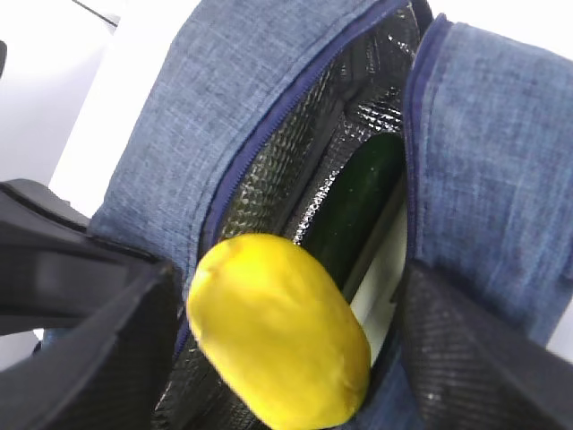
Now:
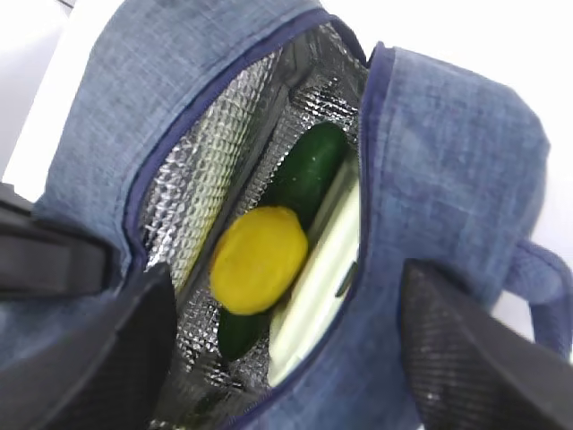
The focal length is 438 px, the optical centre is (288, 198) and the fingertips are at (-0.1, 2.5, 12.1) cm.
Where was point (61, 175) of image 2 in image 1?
[129, 179]
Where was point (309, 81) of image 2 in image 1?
[365, 92]
